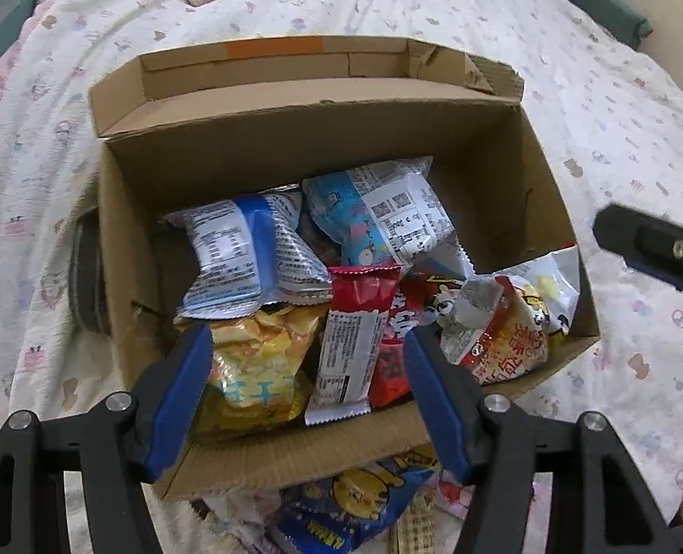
1. Is the spot at pixel (555, 133) less than 200 mm away from where the picture was taken?
Nope
2. Depth reading at the spot at pixel (180, 125) (millimeters)? Number only.
160
3. Report the depth value at the bed at (510, 56). Answer in millimeters. Number only.
453
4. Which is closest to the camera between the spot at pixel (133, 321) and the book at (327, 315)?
Can't see any book
5. Is a red packet in the frame?
Yep
6. Point to a light blue bag.
(375, 214)
